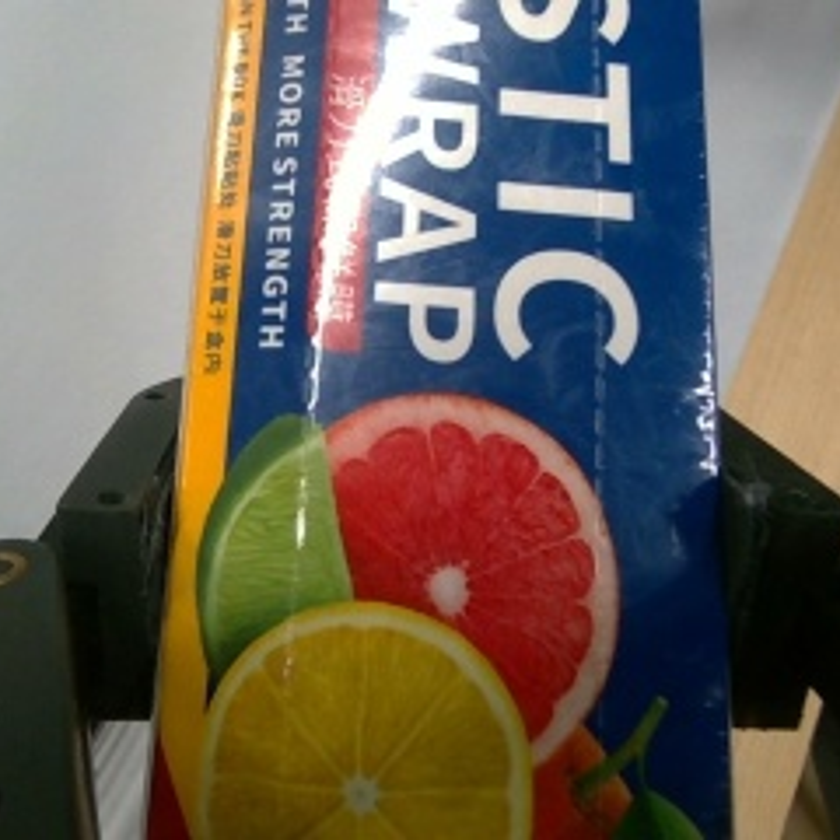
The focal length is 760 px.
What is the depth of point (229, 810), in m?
0.07
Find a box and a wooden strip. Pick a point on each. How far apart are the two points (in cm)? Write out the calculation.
Box: pixel (446, 638), depth ~ 7.3 cm
Wooden strip: pixel (824, 393), depth ~ 26.8 cm
Offset across the image ~ 16.5 cm
Depth offset = 26.8 - 7.3 = 19.5 cm
Distance = sqrt(offset across the image**2 + depth offset**2) = sqrt(16.5**2 + 19.5**2) = 25.5 cm
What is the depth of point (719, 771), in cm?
7.2
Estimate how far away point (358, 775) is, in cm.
7.1
